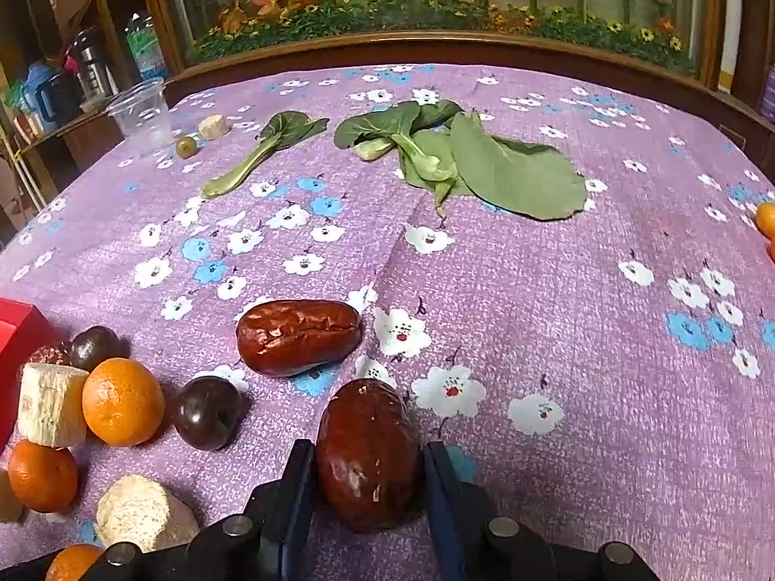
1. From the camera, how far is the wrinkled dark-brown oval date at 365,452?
0.106 metres
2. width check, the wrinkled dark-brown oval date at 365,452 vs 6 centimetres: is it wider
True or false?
false
